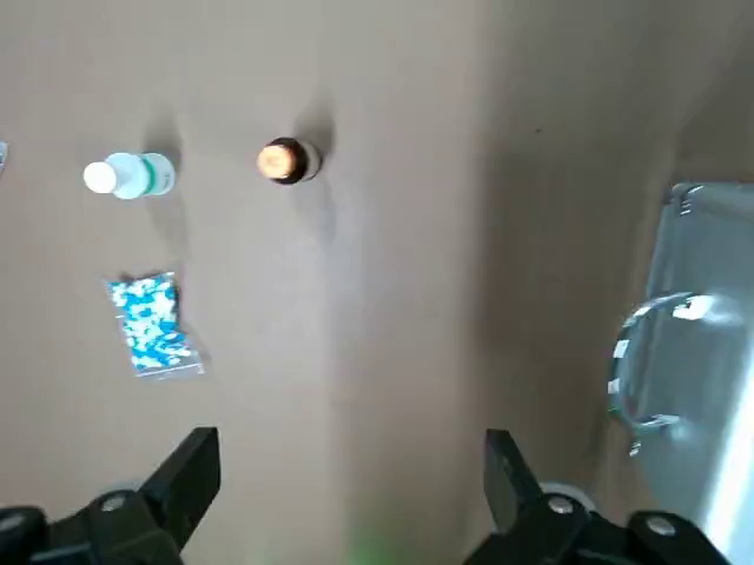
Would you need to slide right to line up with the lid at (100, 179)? No
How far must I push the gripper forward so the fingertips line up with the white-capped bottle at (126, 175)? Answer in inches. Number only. 11.8
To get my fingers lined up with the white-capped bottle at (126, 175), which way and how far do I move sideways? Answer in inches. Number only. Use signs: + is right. -9.6
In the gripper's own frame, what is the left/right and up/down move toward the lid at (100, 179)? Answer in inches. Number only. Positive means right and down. [-10.2, -4.7]
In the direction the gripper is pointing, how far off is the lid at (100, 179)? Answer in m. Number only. 0.283
